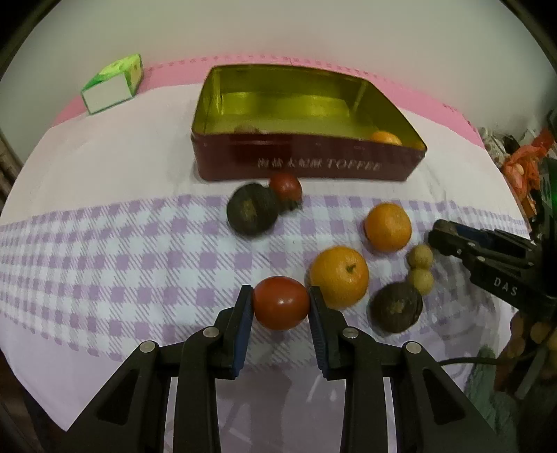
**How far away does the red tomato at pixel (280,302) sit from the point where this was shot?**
0.102 m

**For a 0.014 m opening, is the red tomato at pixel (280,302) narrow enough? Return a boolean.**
False

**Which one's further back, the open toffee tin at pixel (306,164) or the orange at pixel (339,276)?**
The open toffee tin

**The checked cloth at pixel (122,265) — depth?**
0.136 m

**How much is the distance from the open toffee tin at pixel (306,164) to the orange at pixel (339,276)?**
0.103 m

